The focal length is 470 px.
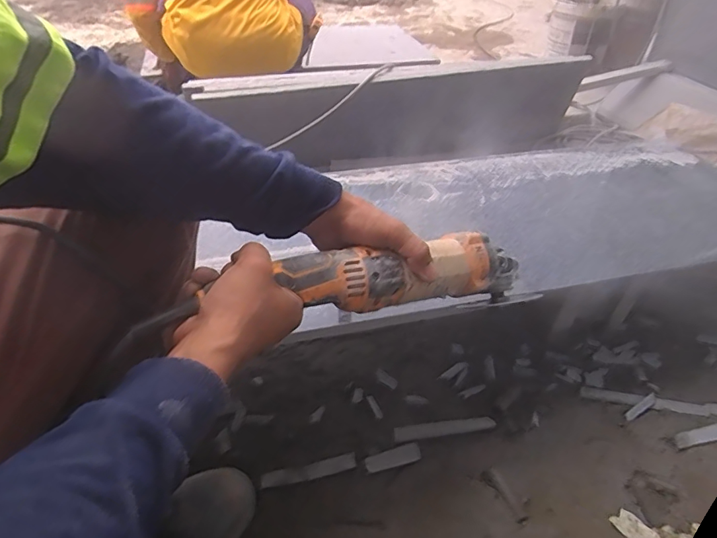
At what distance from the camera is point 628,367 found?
76.3 cm

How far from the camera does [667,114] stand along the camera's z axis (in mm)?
1440

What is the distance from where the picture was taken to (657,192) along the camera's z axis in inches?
32.33

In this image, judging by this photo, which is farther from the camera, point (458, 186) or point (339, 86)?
point (339, 86)

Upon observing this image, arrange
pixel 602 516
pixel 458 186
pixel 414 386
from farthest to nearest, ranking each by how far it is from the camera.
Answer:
1. pixel 458 186
2. pixel 414 386
3. pixel 602 516

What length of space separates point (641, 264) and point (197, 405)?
2.074 ft

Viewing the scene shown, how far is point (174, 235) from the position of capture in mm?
445

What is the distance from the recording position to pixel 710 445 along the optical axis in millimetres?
668

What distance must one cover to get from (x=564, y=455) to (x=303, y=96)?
92.0 cm

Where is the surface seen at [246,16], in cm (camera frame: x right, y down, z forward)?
(-31.8, -71.6, 133.5)

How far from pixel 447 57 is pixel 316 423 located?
7.174ft

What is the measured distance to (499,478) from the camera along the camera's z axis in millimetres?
616

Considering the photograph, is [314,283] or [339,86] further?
[339,86]

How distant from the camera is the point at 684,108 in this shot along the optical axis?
4.542 ft

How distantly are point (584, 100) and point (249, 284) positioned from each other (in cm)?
181.4

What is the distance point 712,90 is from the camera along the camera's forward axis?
1382 mm

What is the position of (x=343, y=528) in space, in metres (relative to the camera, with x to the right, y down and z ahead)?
(-0.019, 0.322, 0.578)

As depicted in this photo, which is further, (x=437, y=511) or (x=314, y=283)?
(x=437, y=511)

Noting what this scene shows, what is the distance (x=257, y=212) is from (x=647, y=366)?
2.267 ft

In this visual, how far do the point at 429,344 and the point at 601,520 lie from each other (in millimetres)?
349

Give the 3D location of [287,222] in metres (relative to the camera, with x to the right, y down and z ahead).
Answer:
(-0.070, -0.047, 0.468)

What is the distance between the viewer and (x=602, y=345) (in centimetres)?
79.5

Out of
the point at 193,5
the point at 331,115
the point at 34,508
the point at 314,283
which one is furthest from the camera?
the point at 193,5
